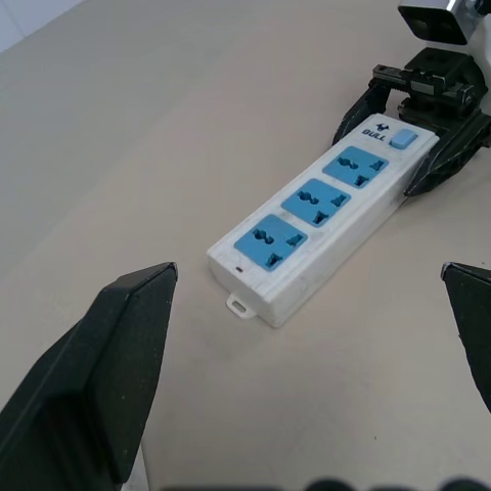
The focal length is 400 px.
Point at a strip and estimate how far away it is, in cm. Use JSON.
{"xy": [322, 210], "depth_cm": 25.6}
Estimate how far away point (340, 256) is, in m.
0.25
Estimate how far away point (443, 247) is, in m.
0.26
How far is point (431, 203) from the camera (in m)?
0.28
